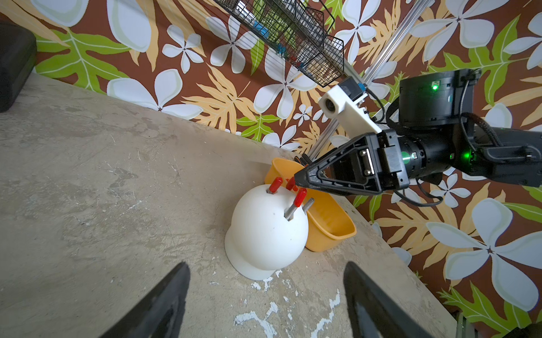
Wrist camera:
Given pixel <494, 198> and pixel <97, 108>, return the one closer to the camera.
Pixel <97, 108>
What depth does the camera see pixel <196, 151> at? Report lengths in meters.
0.452 m
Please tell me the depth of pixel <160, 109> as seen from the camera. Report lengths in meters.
0.537 m
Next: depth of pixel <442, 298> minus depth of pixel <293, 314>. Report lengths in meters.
0.331 m
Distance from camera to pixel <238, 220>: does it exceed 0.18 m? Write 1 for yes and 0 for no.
1
